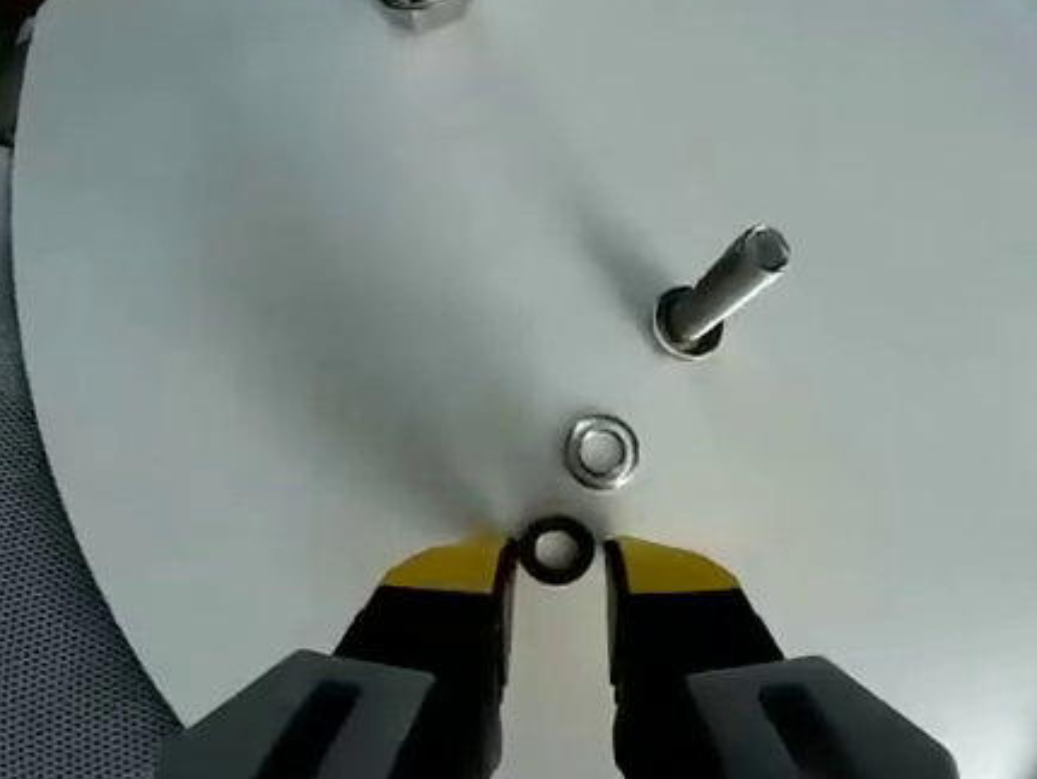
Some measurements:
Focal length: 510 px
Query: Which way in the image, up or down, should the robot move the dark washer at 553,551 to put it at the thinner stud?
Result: up
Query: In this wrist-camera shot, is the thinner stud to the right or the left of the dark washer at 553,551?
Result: right
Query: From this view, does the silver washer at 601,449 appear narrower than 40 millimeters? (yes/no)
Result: yes
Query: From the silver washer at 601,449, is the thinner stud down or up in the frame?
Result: up
